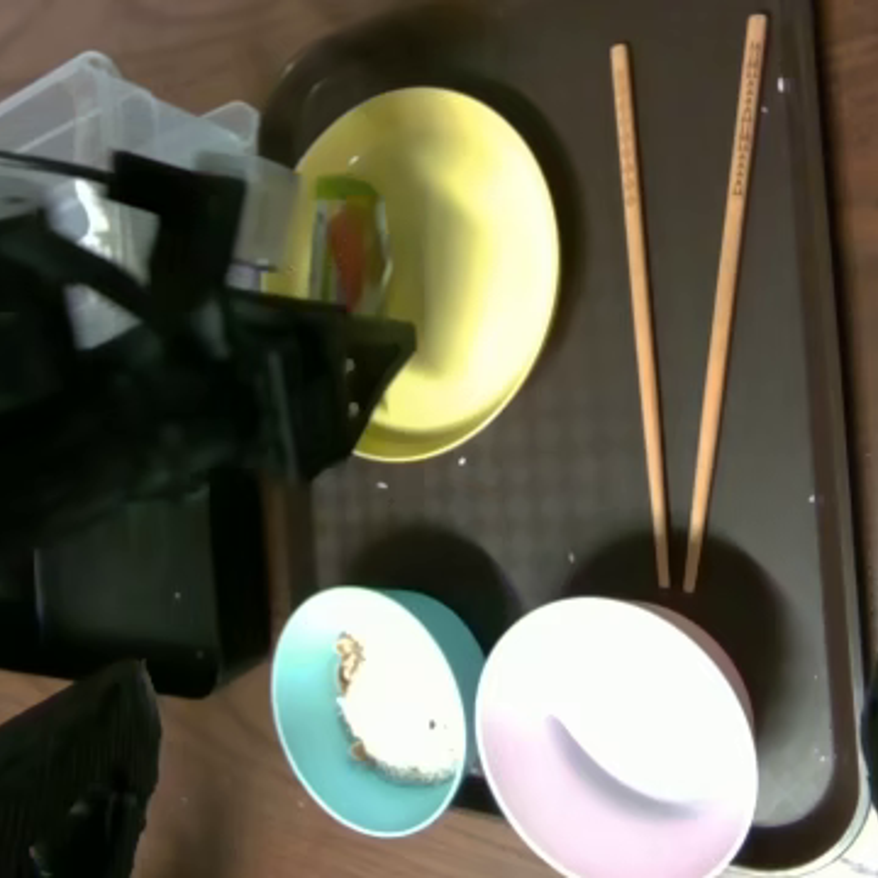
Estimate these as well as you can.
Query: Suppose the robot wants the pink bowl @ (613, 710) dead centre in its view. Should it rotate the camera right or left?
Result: right
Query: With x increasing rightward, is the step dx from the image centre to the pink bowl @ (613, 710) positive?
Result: yes
